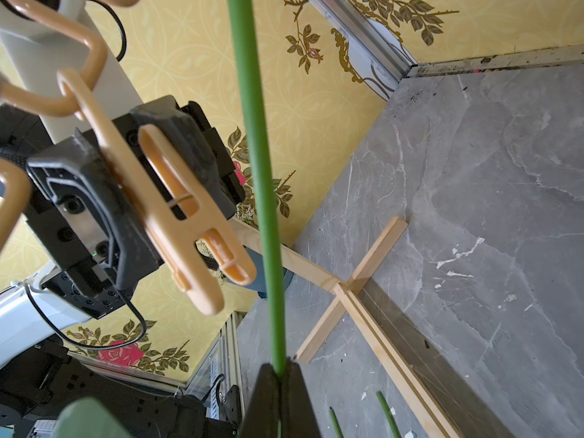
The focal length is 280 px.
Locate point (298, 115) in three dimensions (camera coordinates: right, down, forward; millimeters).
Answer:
(13, -224, 651)

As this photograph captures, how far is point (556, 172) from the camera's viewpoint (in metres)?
0.31

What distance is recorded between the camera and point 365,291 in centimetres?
44.4

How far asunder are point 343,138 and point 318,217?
7.84 inches

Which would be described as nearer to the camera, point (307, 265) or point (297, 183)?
point (307, 265)

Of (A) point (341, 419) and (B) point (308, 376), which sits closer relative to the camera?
(A) point (341, 419)

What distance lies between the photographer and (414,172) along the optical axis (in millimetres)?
476

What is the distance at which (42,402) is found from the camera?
32.8cm

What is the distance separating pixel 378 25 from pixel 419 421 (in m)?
0.63

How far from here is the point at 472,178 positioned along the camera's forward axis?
0.39 metres

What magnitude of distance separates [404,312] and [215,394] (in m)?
0.48

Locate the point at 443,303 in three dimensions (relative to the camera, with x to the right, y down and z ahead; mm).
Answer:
(178, 93, 343)

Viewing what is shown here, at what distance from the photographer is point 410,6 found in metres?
0.49

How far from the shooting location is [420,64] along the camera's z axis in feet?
1.98

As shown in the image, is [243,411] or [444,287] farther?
[243,411]

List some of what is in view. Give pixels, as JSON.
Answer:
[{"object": "peach pin", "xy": [164, 211]}]

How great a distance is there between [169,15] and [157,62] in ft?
0.27

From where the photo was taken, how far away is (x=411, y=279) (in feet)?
1.29
